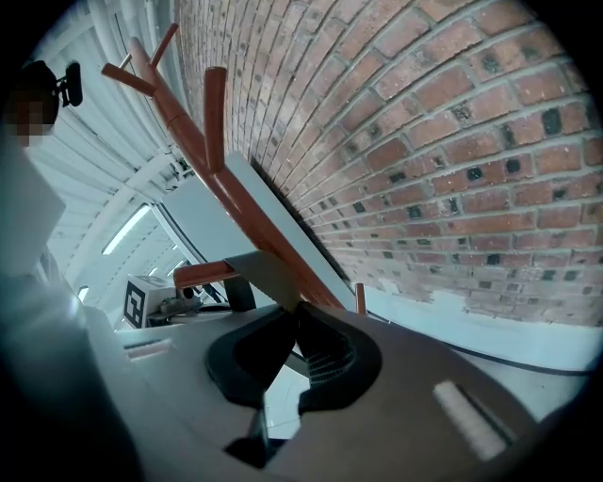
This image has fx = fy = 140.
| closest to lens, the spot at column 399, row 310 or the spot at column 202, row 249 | The spot at column 202, row 249. |
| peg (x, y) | column 200, row 274 |
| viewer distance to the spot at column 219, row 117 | 10 centimeters. |
